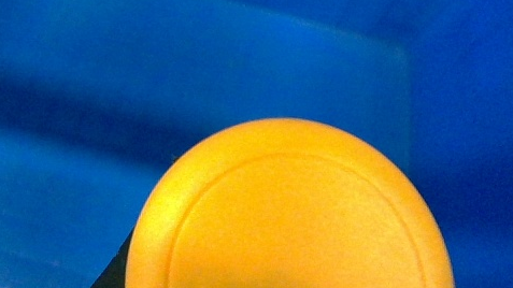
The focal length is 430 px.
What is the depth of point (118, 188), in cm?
29.6
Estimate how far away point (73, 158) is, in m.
0.30
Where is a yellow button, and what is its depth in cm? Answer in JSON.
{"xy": [291, 234], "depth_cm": 6.3}
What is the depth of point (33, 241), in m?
0.27
